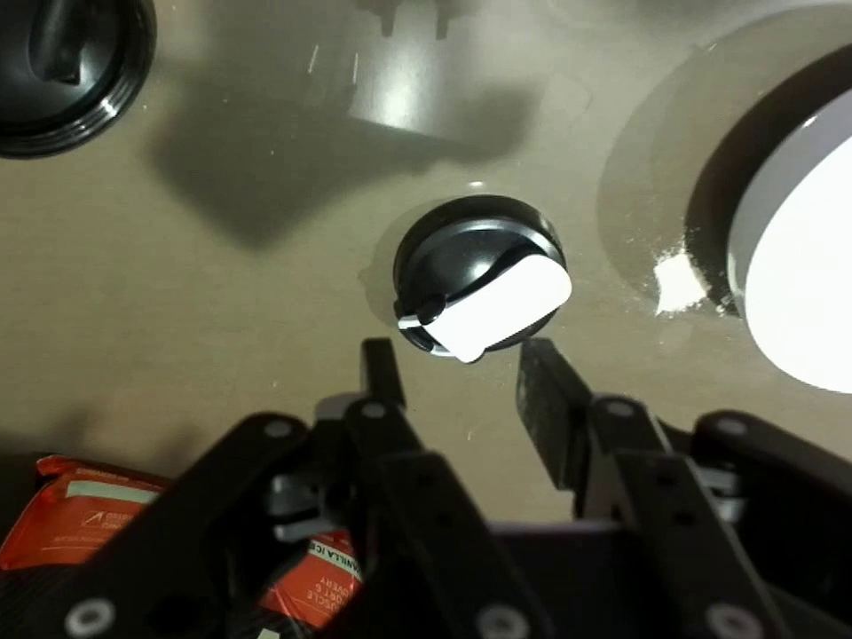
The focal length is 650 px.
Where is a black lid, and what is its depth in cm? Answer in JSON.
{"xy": [480, 232], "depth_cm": 34.0}
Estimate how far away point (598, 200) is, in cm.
34.7
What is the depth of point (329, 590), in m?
0.467
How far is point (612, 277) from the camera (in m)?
0.375
